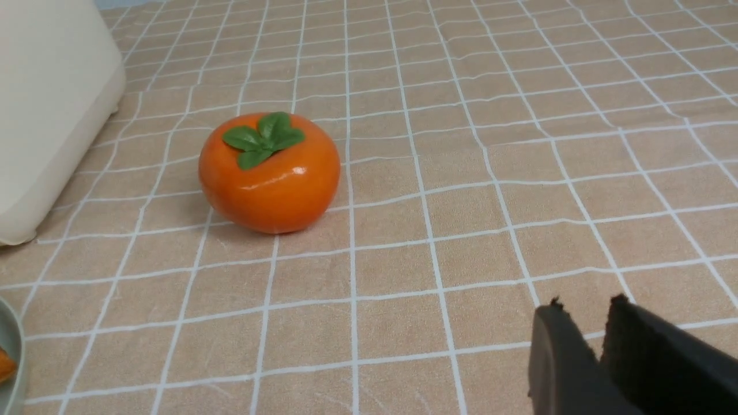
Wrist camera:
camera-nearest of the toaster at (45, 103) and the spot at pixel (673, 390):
spot at pixel (673, 390)
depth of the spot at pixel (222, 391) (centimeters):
25
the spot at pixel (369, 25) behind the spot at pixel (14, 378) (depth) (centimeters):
30
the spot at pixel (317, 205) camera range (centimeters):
31
